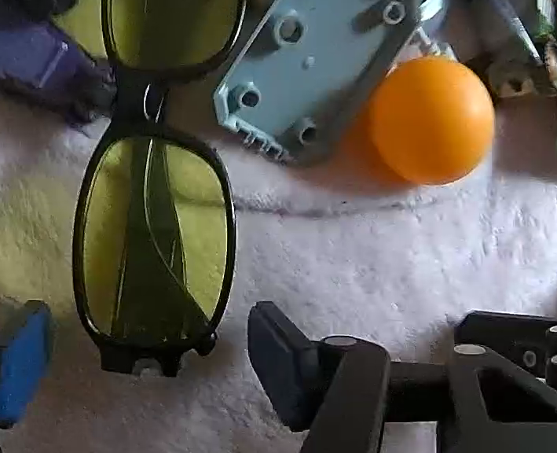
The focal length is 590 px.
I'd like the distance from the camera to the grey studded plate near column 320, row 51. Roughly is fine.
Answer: 0.17 m
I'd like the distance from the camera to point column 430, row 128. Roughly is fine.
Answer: 0.17 m
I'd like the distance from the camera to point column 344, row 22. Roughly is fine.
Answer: 0.17 m
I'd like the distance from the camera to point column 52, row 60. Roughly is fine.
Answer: 0.15 m
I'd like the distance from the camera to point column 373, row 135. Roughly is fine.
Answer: 0.18 m
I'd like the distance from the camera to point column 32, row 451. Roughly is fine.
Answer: 0.16 m
